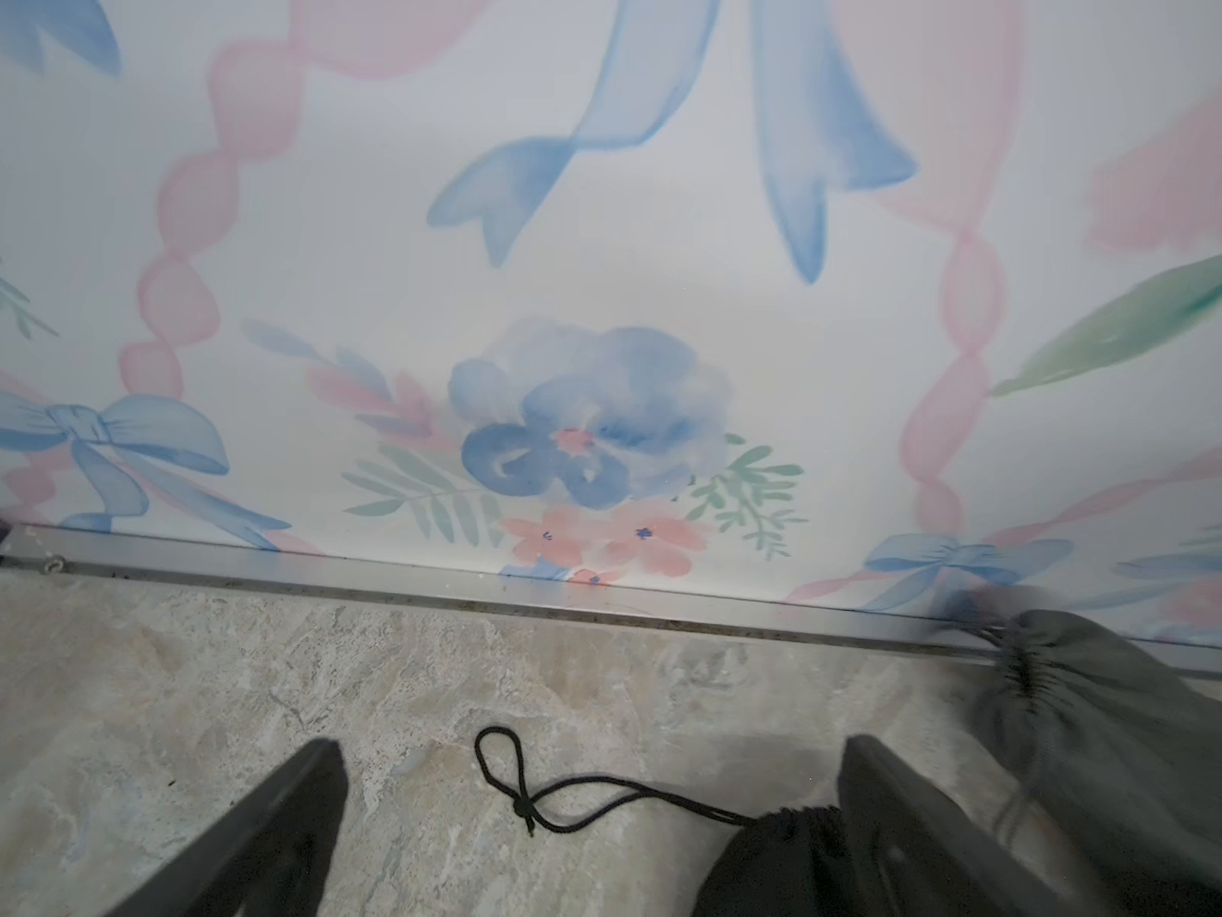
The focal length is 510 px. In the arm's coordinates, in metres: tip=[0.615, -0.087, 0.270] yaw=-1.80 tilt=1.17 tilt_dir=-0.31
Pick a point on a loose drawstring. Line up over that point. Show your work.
Loose drawstring: pixel (522, 803)
Where the gripper would land: (512, 867)
Gap right in the image ≈ 0.004 m
Gap up in the image ≈ 0.028 m
Image right, in the arm's axes = (cos(yaw), sin(yaw)) = (cos(-1.80), sin(-1.80)) = (-0.227, -0.974)
Image up, in the arm's axes = (-sin(yaw), cos(yaw)) = (0.974, -0.227)
Move = gap right * image right + gap up * image up = 0.004 * (-0.227, -0.974) + 0.028 * (0.974, -0.227) = (0.026, -0.010) m
New position = tip + move = (0.615, -0.087) + (0.026, -0.010) = (0.641, -0.097) m
Length of the move = sqrt(0.026^2 + (-0.010)^2) = 0.028 m
Lined up before the move (within 0.02 m)? 0.028 >= 0.02, so no
